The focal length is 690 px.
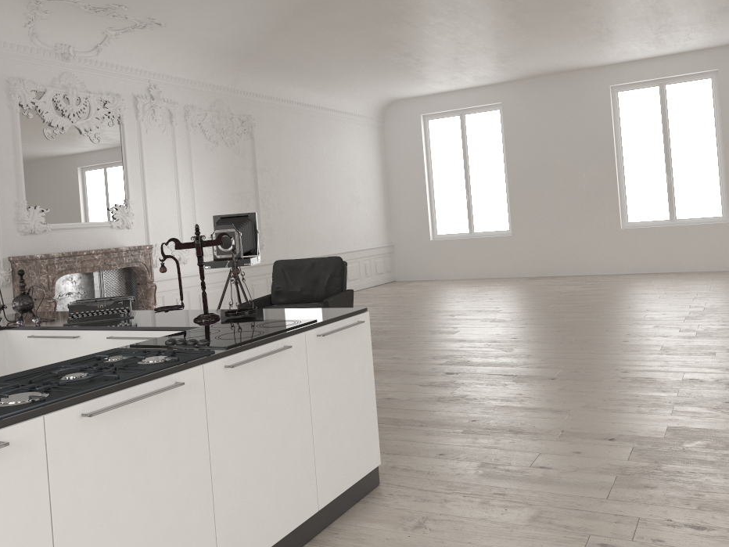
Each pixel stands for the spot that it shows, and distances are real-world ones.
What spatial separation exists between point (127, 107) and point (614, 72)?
853 cm

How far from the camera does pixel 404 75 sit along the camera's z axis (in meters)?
11.9

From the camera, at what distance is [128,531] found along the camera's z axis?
2149mm

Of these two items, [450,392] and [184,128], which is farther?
[184,128]

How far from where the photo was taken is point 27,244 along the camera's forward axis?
289 inches

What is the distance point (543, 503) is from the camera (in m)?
3.16

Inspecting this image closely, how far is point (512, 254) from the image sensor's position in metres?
13.5

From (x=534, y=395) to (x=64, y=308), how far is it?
5430 millimetres

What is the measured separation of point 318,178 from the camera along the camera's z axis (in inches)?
485

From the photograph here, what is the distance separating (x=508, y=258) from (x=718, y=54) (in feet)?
17.0

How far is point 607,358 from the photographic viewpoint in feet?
19.3

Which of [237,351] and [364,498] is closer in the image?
[237,351]

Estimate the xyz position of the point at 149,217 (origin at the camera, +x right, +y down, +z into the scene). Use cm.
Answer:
(-273, -71, 883)

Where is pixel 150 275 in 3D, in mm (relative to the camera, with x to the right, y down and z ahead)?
(-2511, 22, 8202)

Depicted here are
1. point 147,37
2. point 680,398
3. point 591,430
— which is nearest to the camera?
point 591,430

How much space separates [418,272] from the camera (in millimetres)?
14573

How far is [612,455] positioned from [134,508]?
8.24 feet

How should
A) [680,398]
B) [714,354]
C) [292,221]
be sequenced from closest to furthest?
[680,398]
[714,354]
[292,221]

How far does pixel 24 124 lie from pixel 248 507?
6166 millimetres

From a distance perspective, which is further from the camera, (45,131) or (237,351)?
(45,131)

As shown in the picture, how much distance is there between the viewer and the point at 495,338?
7244 millimetres

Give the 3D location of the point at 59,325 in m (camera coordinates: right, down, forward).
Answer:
(-1.63, 0.28, 3.78)

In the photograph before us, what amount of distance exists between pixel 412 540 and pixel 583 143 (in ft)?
36.2
